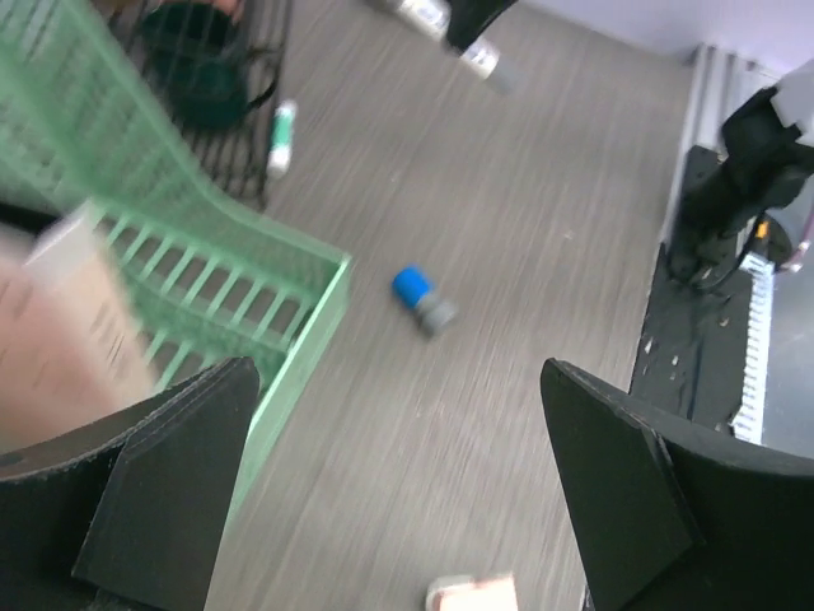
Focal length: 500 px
Q1. Is the eraser at column 478, row 592 inside 20cm of the manipulator's finger tips? Yes or no?
A1. no

Q2. Check whether the bottle at column 421, row 295 lies right of the TCP. Yes or no?
A2. yes

Q3. If the end effector travels 9cm straight along where it's pointed, does it stop short of the bottle at column 421, row 295? Yes or no?
A3. yes

